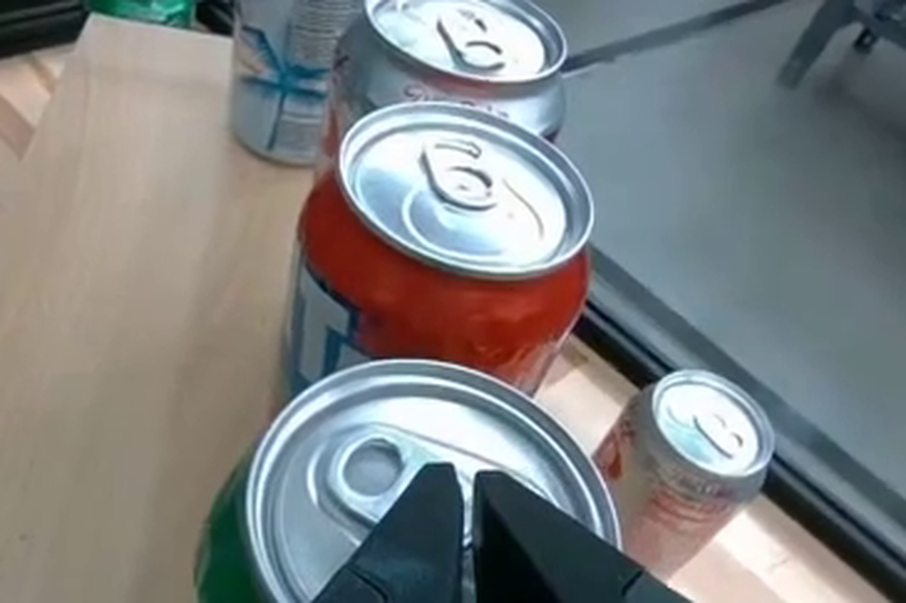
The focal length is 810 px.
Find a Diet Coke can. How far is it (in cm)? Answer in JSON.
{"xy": [683, 455], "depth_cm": 32.9}
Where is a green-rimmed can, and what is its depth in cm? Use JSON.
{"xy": [395, 415], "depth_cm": 13.2}
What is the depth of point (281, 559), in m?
0.113
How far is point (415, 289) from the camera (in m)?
0.153
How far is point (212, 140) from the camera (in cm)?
35.1
